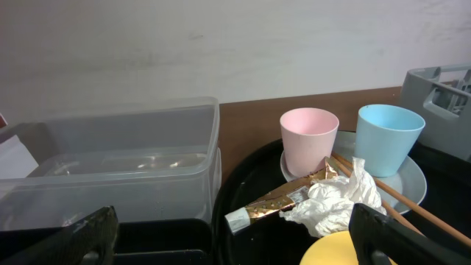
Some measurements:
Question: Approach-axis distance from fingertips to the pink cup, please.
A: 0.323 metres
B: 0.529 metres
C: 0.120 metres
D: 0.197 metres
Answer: D

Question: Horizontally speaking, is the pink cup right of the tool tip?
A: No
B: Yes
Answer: B

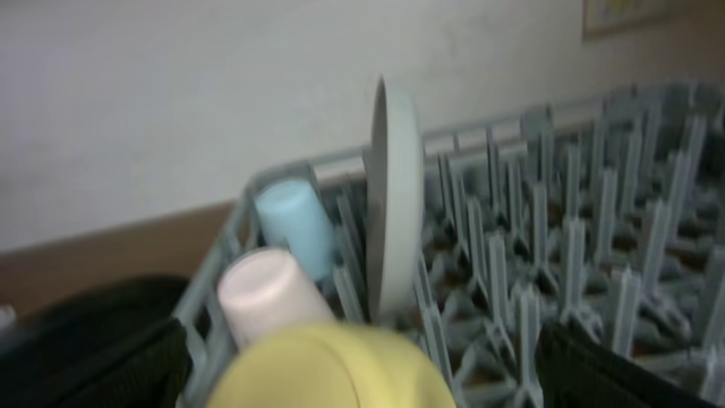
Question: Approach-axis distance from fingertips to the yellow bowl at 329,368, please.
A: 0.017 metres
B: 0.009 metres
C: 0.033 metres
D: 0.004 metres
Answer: C

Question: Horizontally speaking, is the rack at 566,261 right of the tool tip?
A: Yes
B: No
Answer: A

